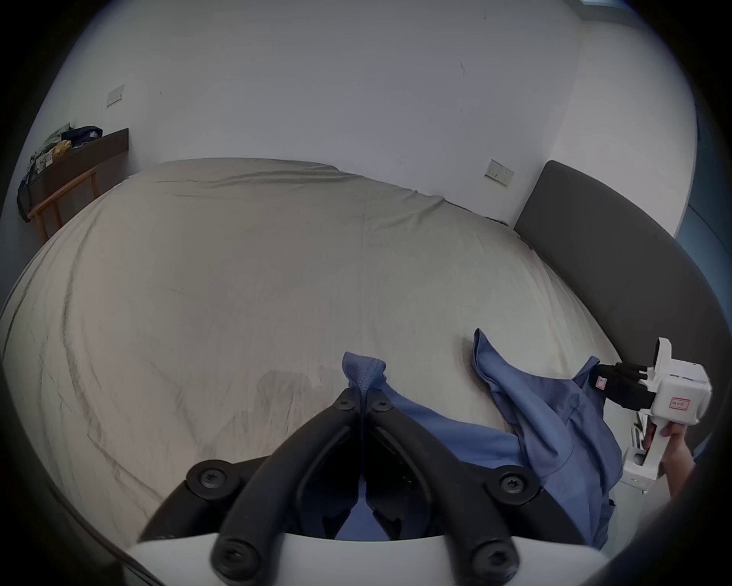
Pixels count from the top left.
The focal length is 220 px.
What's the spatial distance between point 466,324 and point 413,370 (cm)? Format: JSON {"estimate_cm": 13.8}
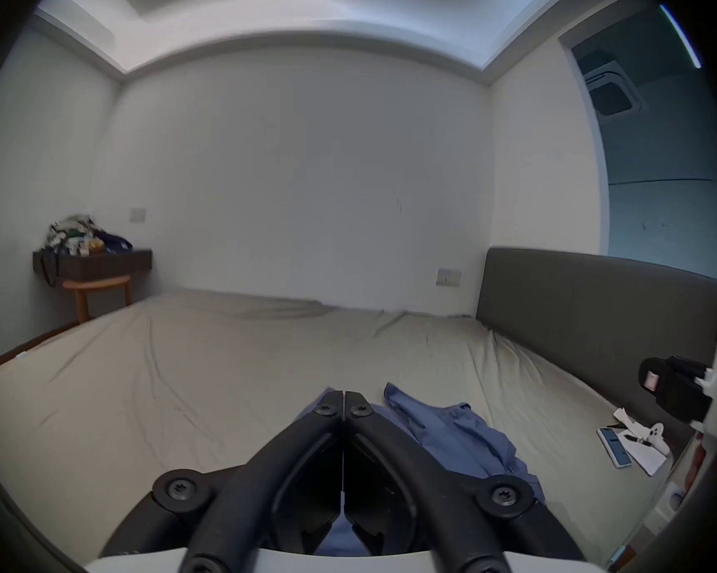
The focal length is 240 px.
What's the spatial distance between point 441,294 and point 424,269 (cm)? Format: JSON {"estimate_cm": 20.9}
